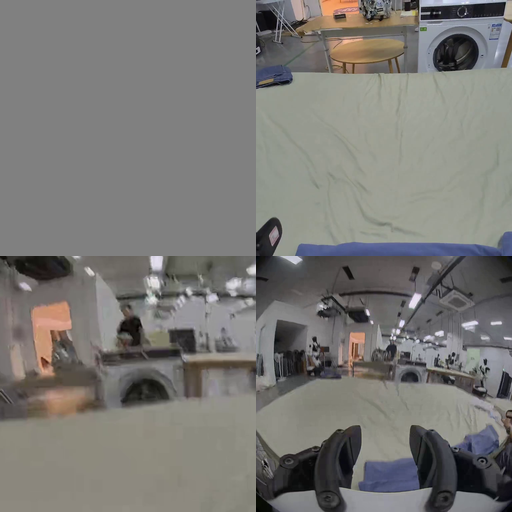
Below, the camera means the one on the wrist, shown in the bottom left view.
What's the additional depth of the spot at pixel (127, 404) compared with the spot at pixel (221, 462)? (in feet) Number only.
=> 4.1
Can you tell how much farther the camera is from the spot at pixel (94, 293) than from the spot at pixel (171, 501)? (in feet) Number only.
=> 19.8
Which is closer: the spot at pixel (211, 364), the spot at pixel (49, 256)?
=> spot at pixel (211, 364)
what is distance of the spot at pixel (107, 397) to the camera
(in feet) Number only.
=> 5.8
